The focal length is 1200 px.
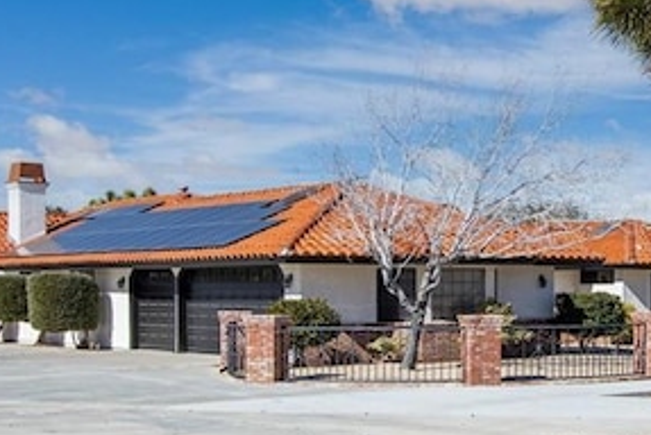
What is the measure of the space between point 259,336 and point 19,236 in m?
20.9

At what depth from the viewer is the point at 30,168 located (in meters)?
42.4

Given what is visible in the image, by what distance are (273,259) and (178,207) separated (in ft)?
42.8

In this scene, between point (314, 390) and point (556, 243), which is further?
point (556, 243)

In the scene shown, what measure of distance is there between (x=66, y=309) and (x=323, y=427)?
63.7 feet

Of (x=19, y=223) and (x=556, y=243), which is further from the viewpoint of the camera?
(x=19, y=223)

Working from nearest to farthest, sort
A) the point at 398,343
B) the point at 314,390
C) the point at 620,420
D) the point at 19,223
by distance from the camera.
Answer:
the point at 620,420, the point at 314,390, the point at 398,343, the point at 19,223

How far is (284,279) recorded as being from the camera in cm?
2861

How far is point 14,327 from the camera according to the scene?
39399mm

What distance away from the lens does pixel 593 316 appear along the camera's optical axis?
33.1 metres

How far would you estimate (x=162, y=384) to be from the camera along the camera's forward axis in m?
23.4

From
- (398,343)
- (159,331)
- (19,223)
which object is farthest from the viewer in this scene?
(19,223)

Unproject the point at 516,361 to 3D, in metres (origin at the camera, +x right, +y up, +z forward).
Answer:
(4.34, -3.30, 27.06)

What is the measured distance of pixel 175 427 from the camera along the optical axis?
16.6m

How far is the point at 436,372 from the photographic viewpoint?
24.6 m

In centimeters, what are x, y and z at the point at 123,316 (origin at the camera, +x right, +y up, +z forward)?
(-561, -278, 3460)

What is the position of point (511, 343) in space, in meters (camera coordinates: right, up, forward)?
(4.39, -2.99, 28.06)

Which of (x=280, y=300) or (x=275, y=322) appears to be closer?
(x=275, y=322)

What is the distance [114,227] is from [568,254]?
598 inches

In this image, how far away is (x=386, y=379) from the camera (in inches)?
914

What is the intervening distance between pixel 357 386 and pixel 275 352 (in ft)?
6.02

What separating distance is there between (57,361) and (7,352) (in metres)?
4.60

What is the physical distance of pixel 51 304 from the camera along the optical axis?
113ft
